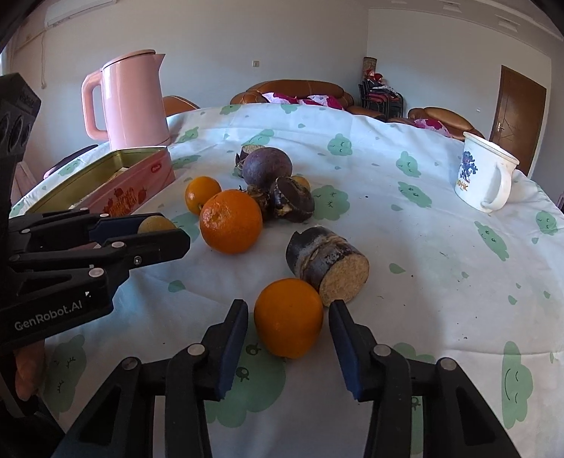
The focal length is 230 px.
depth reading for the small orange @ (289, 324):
95 mm
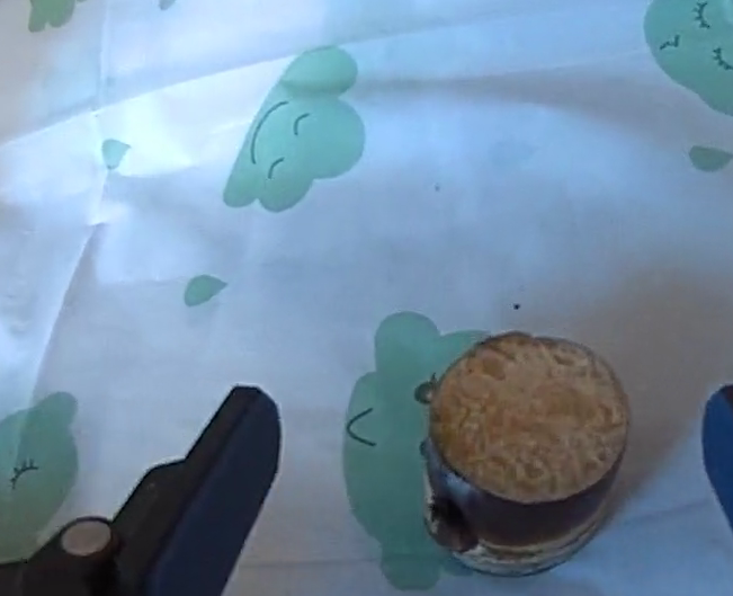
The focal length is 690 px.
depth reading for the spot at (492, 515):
109 mm
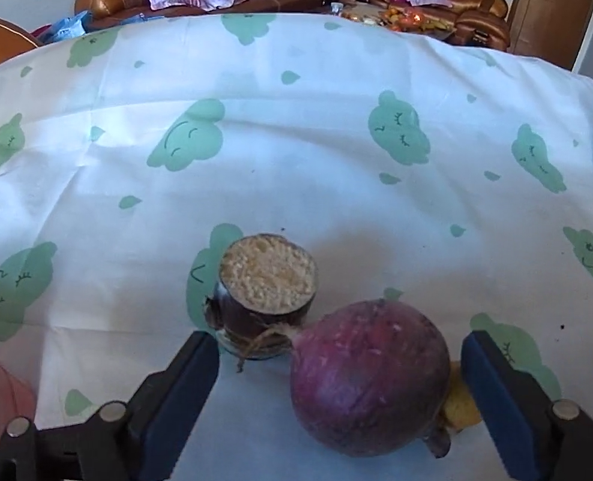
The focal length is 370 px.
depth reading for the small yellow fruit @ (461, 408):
105 mm
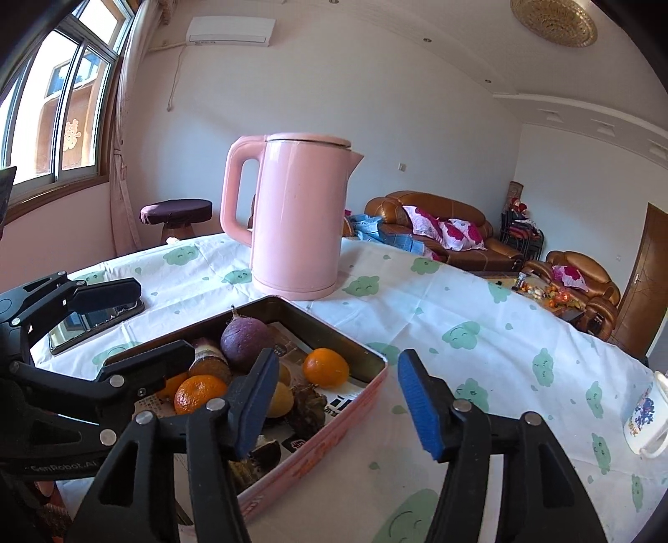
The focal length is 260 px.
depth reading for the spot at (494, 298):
349 mm
